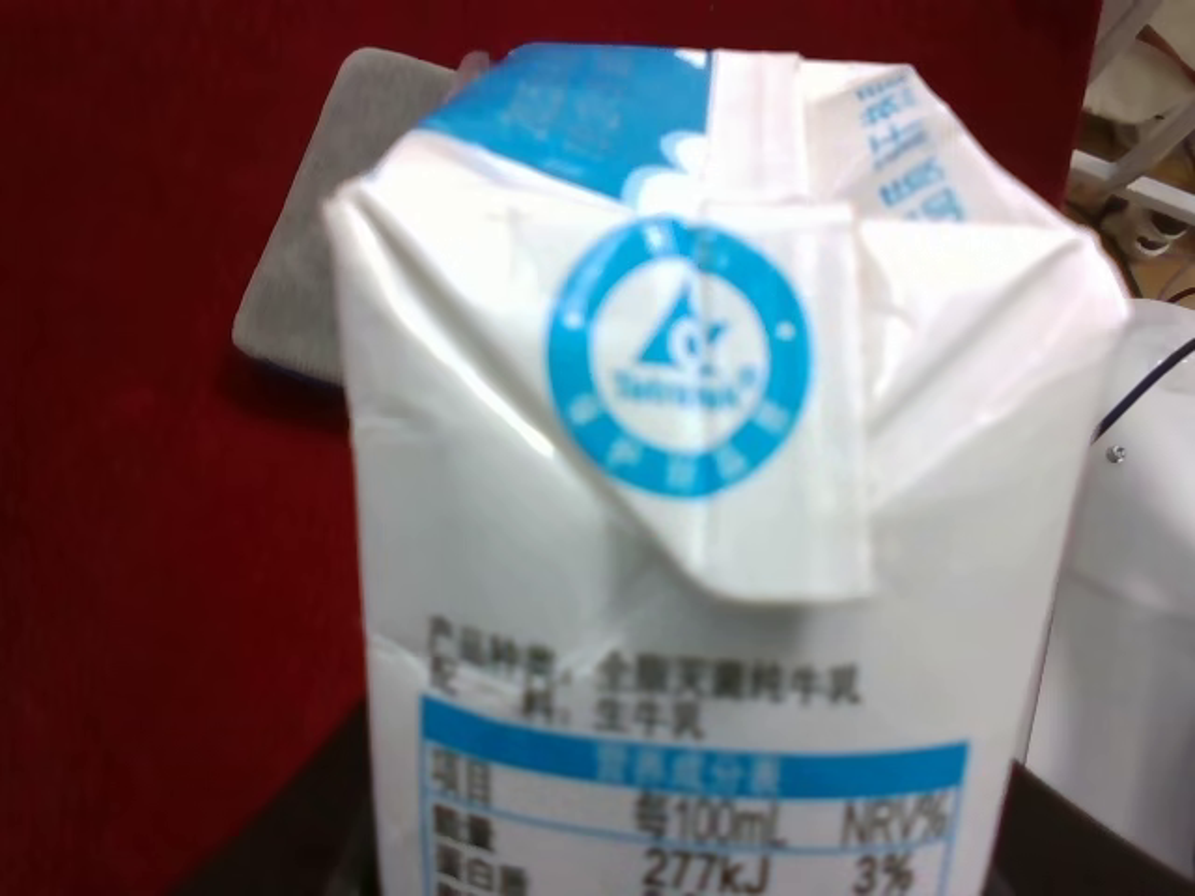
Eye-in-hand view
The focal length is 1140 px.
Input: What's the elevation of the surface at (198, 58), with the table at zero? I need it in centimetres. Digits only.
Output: 0.0
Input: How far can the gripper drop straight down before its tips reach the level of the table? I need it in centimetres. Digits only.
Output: 24.2
